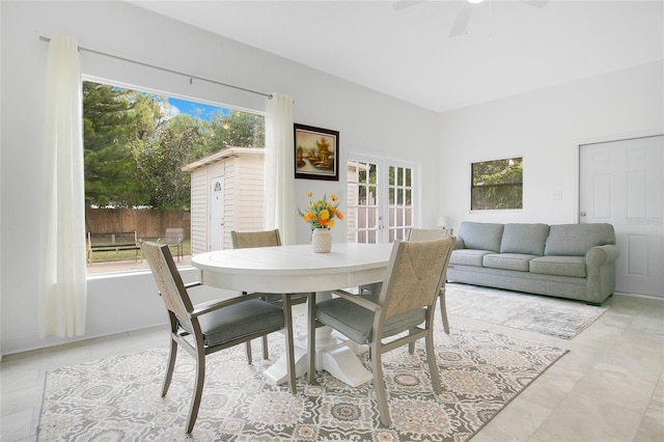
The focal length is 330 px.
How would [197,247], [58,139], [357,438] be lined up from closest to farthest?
[357,438] → [58,139] → [197,247]

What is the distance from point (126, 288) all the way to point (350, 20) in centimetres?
313

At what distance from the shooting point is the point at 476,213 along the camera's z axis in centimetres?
563

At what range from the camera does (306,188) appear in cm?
411

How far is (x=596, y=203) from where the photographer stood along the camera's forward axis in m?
4.45

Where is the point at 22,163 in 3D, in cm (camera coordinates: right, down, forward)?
(-228, -42, 246)

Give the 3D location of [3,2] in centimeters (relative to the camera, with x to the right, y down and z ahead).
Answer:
(-236, -157, 240)

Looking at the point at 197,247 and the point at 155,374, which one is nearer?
the point at 155,374

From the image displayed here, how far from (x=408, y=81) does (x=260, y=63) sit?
2.02m

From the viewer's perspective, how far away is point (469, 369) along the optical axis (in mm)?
2172

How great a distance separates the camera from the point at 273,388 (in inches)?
76.5

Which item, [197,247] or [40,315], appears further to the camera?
[197,247]

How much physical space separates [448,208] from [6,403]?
5799 mm

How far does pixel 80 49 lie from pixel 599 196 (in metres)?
5.89

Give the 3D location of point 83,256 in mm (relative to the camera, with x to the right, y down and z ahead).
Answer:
(-1936, 279, 2609)

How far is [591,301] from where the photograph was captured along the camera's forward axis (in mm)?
3637

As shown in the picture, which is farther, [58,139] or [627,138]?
[627,138]

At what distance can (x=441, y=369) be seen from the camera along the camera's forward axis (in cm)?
218

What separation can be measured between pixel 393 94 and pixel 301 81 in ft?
5.54

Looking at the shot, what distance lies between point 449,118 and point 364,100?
6.69 ft

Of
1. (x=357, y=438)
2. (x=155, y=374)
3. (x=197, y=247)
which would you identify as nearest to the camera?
(x=357, y=438)

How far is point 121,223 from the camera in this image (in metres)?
3.03

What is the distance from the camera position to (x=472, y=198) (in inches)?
226
